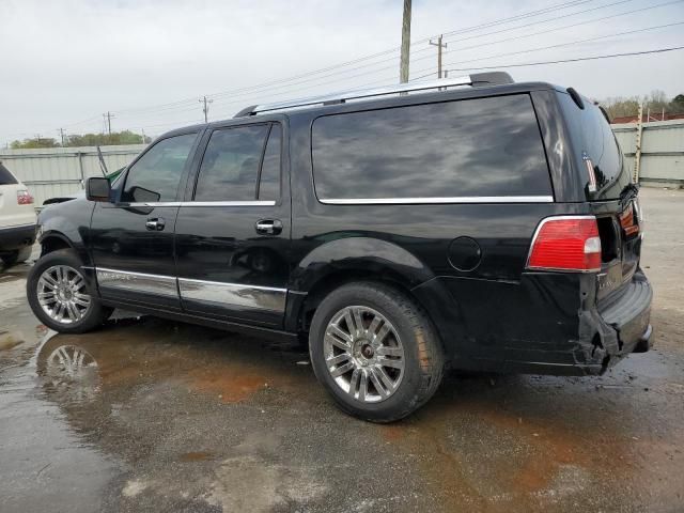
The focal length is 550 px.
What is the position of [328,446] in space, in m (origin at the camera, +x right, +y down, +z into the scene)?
(-0.07, 1.04, 3.01)

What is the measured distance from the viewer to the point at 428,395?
3.08 meters

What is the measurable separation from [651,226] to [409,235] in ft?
32.0

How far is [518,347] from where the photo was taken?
280cm

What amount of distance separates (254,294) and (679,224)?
10211mm

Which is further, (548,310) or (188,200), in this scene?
(188,200)

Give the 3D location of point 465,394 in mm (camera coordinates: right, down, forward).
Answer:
(815, 914, 3645)

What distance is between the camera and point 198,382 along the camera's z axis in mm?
3965

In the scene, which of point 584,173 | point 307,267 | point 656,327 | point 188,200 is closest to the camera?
point 584,173

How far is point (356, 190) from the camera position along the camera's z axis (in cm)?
326

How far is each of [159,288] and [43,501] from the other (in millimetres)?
1929

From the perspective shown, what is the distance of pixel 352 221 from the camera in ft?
10.6

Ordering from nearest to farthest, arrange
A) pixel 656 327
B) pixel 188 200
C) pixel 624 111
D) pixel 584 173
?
pixel 584 173 < pixel 188 200 < pixel 656 327 < pixel 624 111

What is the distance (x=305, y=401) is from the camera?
3.60 metres

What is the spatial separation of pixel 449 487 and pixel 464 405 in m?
0.93

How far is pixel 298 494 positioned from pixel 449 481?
0.72m

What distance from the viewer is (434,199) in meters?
2.96

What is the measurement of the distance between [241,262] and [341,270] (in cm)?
81

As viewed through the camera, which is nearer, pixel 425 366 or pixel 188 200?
pixel 425 366

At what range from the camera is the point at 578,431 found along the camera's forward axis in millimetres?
3117

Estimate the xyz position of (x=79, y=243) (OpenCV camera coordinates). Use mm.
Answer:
(-2275, -116, 4785)

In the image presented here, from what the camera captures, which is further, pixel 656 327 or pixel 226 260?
pixel 656 327

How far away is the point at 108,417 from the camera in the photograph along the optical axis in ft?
11.2
